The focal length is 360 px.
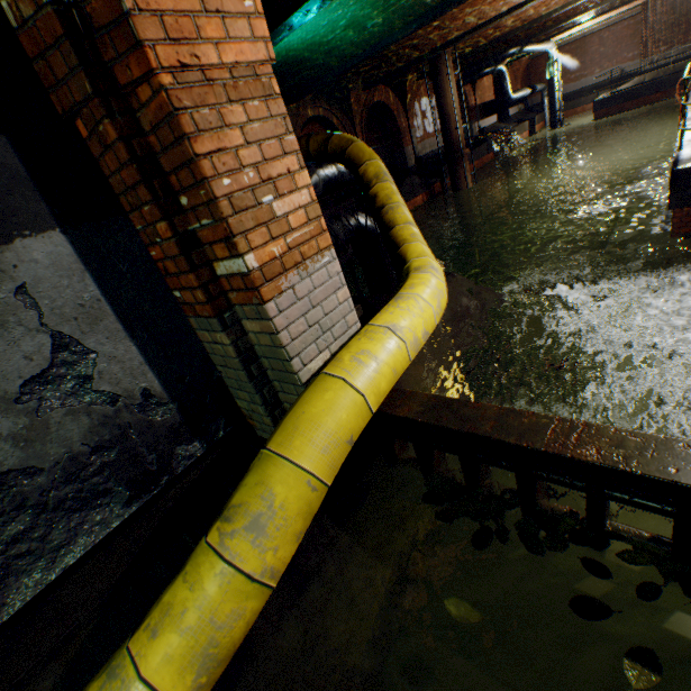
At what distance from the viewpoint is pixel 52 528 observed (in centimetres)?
192

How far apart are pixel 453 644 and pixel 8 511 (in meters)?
2.26

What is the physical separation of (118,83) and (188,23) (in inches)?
16.0

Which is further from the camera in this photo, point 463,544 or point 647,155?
point 647,155

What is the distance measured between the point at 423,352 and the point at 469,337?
54 centimetres

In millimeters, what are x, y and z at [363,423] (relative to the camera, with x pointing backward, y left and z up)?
(-2003, -101, -430)

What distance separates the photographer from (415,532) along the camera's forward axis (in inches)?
83.9

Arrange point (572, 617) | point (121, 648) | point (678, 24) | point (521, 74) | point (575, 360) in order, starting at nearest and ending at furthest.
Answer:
point (121, 648) < point (572, 617) < point (575, 360) < point (678, 24) < point (521, 74)

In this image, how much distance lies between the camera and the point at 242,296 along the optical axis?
6.73 feet

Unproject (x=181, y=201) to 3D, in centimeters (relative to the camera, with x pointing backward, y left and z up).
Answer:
(-188, 86, 75)

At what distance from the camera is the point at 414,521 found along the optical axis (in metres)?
2.19

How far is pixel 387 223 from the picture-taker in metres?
4.29

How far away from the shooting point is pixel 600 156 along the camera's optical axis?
84.7 ft

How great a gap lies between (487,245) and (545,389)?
20.3 m

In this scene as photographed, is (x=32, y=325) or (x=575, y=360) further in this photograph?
(x=575, y=360)

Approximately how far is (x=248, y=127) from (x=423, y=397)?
5.79ft

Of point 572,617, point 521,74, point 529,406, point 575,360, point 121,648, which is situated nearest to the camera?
point 121,648

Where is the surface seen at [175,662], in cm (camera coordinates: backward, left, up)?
(-141, 66, -123)

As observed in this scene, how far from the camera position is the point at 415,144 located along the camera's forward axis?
21.0 meters

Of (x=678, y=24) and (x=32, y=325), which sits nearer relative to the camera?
(x=32, y=325)

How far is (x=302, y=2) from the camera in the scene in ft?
19.2

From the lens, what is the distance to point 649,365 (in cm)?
302

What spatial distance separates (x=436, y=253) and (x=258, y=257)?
1913cm
